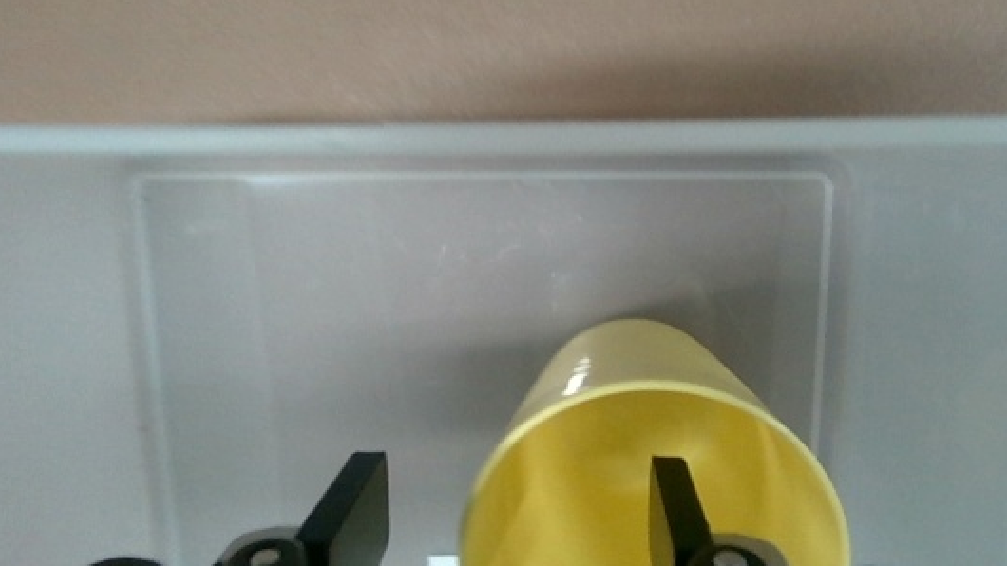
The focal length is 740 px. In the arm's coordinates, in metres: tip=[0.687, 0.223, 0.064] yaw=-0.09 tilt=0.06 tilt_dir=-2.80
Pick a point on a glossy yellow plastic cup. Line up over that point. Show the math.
Glossy yellow plastic cup: at (555, 555)
Going straight down, the gripper lands at: (530, 470)
Offset right in the image ≈ 0.006 m
Offset up in the image ≈ -0.021 m
Image right, in the arm's axes = (cos(yaw), sin(yaw)) = (cos(-0.09), sin(-0.09)) = (0.996, -0.090)
Image up, in the arm's axes = (-sin(yaw), cos(yaw)) = (0.090, 0.996)
Move = offset right * image right + offset up * image up = 0.006 * (0.996, -0.090) + (-0.021) * (0.090, 0.996) = (0.004, -0.021) m
Goal = tip + move = (0.687, 0.223) + (0.004, -0.021) = (0.691, 0.202) m
Distance to move = sqrt(0.004^2 + (-0.021)^2) = 0.021 m
Lined up to begin with (within 0.02 m)? 0.021 >= 0.02, so no
